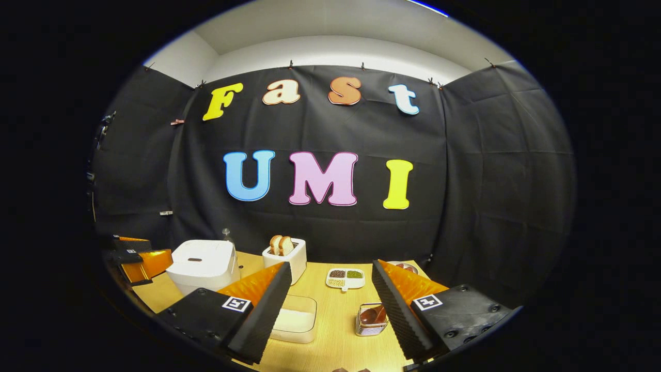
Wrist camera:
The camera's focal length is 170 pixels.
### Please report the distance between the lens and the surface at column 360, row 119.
The surface at column 360, row 119 has a depth from the camera of 84.3 centimetres.

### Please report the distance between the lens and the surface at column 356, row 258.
The surface at column 356, row 258 has a depth from the camera of 85.9 centimetres.

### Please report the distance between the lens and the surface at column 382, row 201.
The surface at column 382, row 201 has a depth from the camera of 86.4 centimetres.

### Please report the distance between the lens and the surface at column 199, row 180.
The surface at column 199, row 180 has a depth from the camera of 72.2 centimetres.

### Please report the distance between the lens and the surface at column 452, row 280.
The surface at column 452, row 280 has a depth from the camera of 66.1 centimetres.

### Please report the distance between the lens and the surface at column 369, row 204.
The surface at column 369, row 204 has a depth from the camera of 86.0 centimetres.

